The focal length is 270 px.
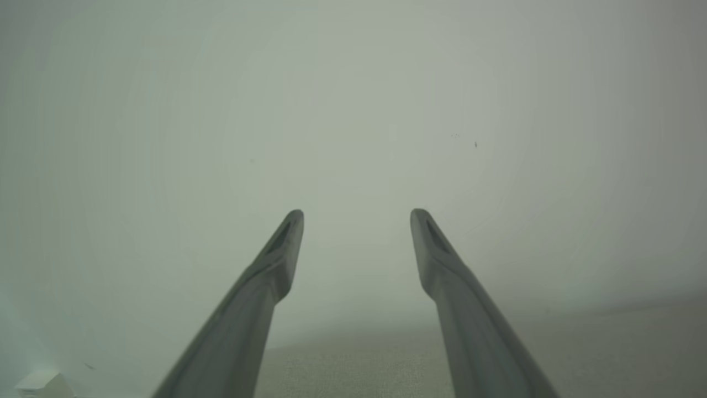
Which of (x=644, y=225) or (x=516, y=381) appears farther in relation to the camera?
(x=644, y=225)

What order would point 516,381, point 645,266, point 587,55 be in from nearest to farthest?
point 516,381
point 587,55
point 645,266

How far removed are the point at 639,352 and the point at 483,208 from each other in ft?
0.863

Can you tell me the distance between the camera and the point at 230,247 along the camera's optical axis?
472 millimetres

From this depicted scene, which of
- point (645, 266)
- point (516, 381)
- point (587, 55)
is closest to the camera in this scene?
point (516, 381)

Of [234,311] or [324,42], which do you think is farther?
[324,42]

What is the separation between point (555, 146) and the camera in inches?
16.02

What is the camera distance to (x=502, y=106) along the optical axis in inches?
15.67

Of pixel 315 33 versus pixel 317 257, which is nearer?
pixel 315 33

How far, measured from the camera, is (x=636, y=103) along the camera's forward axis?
15.21 inches

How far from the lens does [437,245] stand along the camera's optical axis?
0.090 meters

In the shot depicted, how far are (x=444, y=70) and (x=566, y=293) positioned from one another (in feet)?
1.426

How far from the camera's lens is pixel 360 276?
1.550ft

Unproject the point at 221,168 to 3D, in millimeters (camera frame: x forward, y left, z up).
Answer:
(439, 211, 38)

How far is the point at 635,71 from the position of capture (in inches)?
14.80

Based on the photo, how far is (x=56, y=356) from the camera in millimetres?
573

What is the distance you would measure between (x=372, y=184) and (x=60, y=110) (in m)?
0.528

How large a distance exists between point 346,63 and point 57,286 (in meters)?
0.708

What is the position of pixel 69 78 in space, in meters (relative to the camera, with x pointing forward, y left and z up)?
(0.408, 0.452, 0.182)

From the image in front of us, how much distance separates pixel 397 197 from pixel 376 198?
1.36 inches

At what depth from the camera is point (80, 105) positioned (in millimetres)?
419

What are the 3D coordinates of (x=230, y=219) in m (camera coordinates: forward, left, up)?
(0.460, 0.207, -0.045)

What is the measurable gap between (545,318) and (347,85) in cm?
52.6
